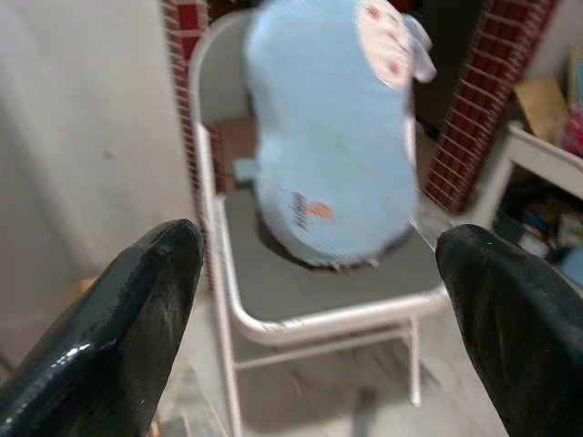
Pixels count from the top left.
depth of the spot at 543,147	40.4 inches
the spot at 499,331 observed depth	2.9 inches
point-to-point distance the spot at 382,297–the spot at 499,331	21.0 inches
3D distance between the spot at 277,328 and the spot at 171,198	18.3 inches
